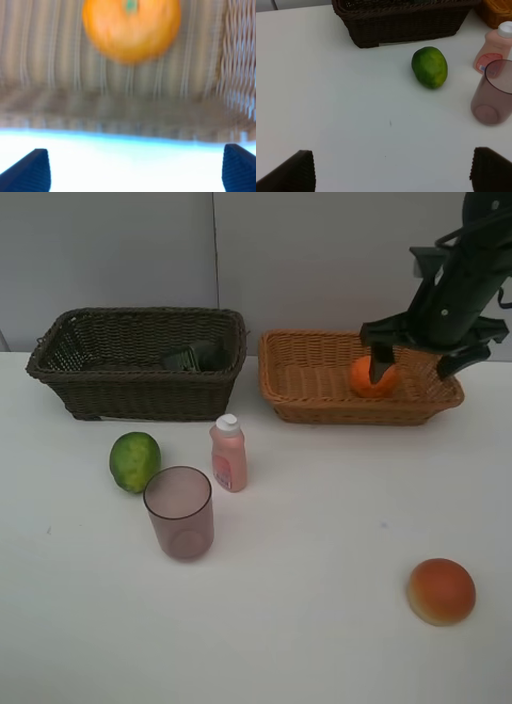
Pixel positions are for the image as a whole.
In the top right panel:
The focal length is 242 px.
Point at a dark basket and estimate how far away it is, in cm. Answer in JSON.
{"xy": [404, 20], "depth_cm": 48.1}
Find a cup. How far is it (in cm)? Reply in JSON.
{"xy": [492, 94], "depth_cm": 36.4}
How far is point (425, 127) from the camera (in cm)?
41.9
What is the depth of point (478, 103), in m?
0.406
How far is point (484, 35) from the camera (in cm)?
57.3
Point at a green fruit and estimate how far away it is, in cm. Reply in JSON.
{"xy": [430, 66], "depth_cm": 43.9}
